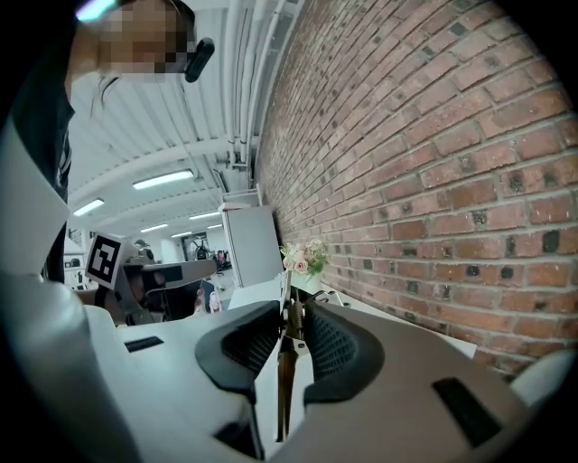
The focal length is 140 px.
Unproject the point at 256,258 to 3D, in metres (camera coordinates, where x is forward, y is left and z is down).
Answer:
(1.523, 0.400, 0.303)

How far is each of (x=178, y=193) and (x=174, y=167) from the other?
1558 mm

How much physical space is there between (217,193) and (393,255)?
462.2cm

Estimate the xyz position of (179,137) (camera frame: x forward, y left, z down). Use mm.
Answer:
(1577, 1817, -1545)

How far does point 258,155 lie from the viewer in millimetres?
2170

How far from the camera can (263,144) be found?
5.717 feet

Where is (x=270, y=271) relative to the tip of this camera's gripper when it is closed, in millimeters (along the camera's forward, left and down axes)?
(1458, 234, 418)

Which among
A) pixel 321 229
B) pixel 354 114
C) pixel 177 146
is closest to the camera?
pixel 354 114

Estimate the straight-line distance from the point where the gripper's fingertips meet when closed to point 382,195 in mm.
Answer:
443

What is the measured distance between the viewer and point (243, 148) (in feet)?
6.242

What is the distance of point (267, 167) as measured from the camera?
172.4cm

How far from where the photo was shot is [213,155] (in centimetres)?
240.2

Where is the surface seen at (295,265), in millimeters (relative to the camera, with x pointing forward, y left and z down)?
(394, -14, 99)

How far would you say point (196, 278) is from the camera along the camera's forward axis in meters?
0.162

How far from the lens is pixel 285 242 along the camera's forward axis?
5.110ft

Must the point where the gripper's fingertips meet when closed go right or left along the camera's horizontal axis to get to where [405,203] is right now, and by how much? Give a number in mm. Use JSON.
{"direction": "right", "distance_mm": 332}

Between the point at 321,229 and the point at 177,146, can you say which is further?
the point at 177,146

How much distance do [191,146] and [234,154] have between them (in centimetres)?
83.2

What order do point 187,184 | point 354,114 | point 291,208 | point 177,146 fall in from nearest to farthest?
point 354,114, point 291,208, point 177,146, point 187,184

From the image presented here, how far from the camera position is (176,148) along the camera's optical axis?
1.746 meters

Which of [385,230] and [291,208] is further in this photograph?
[291,208]

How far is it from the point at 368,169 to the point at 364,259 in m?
0.341

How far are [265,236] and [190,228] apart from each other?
3880 mm

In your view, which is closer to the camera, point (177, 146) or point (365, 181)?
point (365, 181)

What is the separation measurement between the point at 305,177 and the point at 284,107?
2.207ft

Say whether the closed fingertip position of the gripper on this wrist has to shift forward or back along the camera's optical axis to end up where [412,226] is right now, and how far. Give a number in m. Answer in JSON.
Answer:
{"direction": "forward", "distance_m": 0.202}

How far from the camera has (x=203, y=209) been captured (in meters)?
4.081
